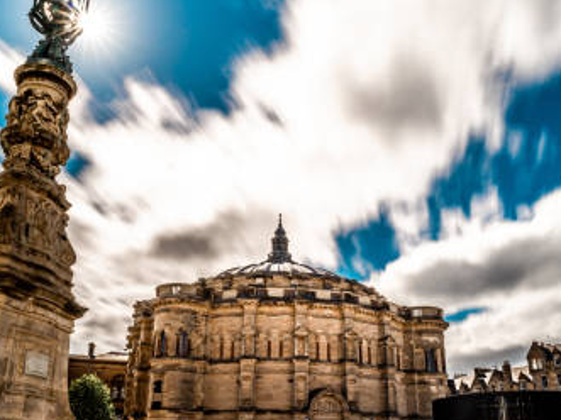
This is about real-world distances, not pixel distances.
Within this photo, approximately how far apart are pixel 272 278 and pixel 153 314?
1380 cm

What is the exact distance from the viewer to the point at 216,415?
48.0 meters

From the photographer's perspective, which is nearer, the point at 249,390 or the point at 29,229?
the point at 29,229

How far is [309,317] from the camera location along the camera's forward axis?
2045 inches

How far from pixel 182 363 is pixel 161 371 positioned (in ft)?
6.60

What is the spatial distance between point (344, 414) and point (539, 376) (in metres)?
40.8

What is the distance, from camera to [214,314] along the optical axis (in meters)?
52.1

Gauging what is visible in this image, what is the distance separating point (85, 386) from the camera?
51.6 metres

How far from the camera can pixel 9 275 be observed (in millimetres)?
8099

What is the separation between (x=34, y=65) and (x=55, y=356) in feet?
18.2

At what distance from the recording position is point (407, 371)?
188ft

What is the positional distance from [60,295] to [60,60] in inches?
191

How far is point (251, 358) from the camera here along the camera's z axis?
49158 millimetres

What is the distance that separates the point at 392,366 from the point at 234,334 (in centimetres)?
1759

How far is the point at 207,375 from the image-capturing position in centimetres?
4965

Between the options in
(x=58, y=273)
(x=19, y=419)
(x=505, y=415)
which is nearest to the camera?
(x=19, y=419)

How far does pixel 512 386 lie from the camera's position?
2998 inches

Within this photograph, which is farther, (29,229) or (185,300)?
(185,300)

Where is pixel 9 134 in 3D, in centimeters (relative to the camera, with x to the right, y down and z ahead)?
(-498, -135, 960)

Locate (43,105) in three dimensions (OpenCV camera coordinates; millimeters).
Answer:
(-4539, -1966, 10004)

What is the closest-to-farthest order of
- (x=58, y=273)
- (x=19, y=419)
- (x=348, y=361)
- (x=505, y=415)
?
1. (x=19, y=419)
2. (x=58, y=273)
3. (x=505, y=415)
4. (x=348, y=361)

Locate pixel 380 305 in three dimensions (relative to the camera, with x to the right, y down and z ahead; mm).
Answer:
(11501, 11080, 56246)

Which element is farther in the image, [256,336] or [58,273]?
[256,336]
